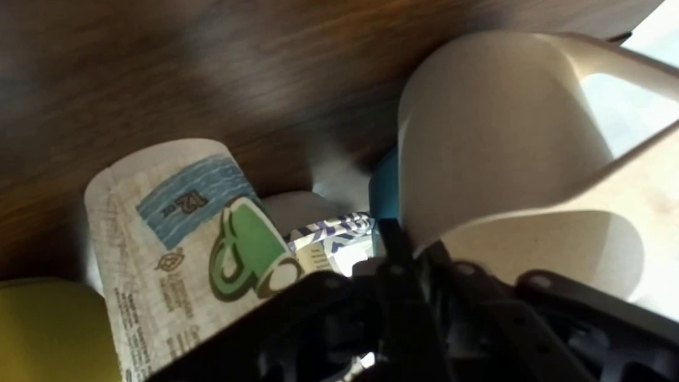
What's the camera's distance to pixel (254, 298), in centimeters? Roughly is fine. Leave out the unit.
15
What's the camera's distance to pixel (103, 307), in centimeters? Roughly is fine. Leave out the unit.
22
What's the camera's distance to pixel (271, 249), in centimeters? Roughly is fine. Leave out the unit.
16
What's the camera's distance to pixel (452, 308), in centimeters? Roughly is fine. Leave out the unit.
12
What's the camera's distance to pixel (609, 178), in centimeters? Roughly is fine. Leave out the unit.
13
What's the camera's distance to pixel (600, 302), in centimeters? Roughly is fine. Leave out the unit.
11
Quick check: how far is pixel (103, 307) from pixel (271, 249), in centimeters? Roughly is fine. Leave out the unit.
12
